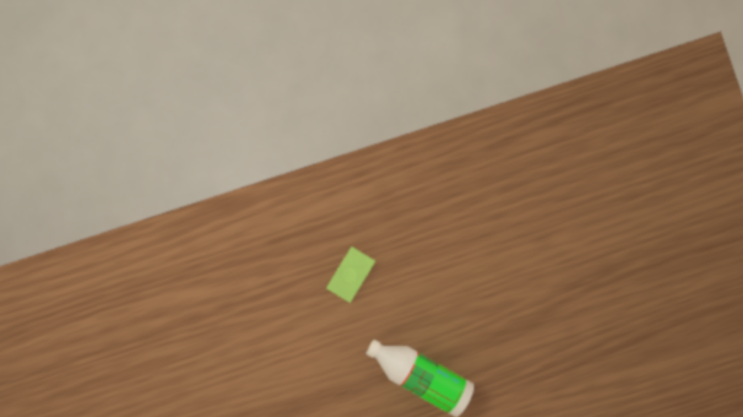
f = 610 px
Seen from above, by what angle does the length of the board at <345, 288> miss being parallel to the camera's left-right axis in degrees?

59

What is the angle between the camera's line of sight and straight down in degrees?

5

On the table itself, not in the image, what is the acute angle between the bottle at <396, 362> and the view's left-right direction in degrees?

29

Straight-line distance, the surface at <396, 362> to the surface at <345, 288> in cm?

16.4

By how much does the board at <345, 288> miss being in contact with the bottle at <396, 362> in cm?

8.0

